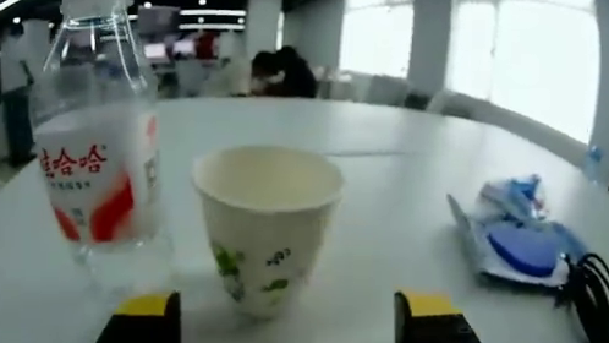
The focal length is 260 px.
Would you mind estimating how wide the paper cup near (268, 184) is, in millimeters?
54
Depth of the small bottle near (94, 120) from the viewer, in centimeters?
6.9
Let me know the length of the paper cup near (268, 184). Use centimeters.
8.0
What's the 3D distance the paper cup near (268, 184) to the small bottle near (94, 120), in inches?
3.6
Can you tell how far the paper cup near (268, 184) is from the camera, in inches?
5.4
